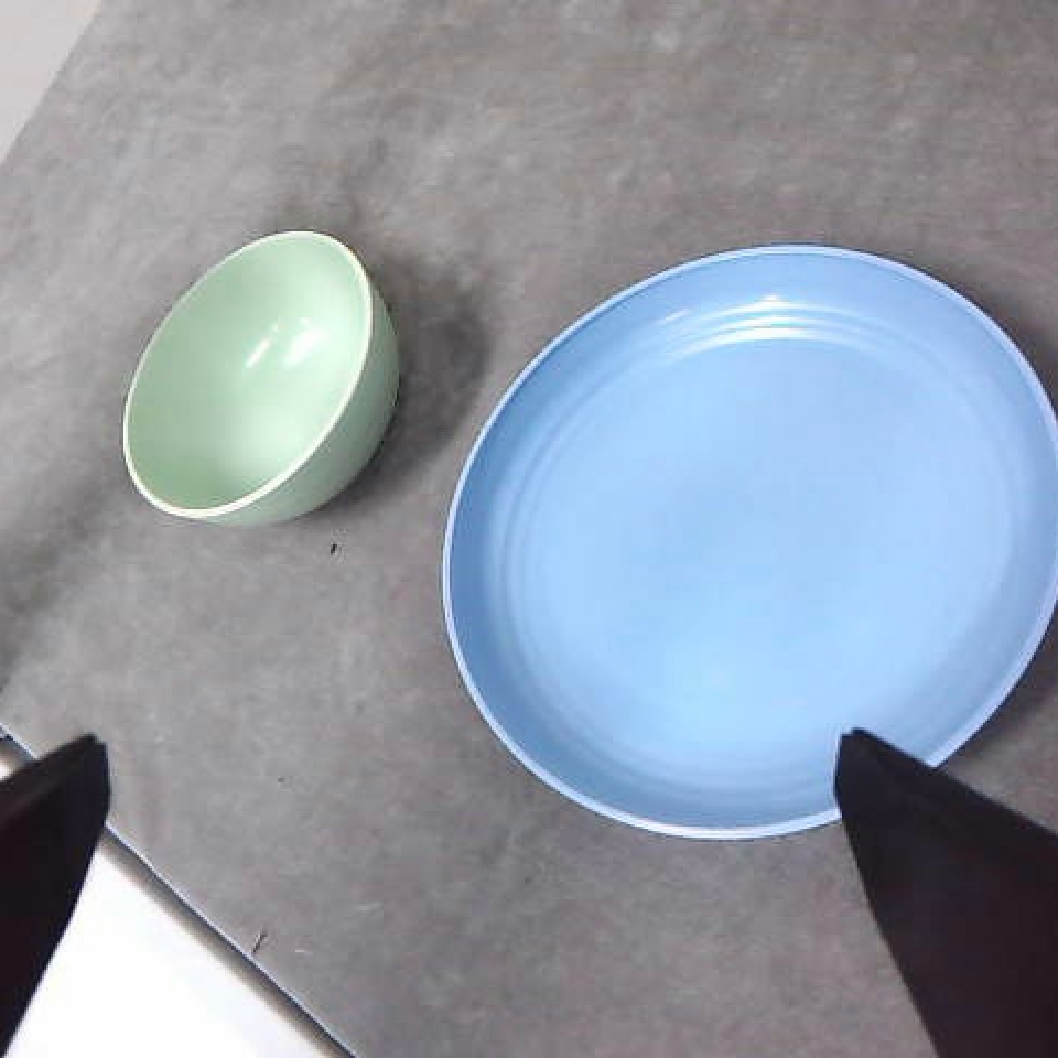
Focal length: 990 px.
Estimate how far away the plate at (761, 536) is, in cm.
30.0
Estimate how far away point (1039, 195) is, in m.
0.328
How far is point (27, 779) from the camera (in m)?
0.108
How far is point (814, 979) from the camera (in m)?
0.280
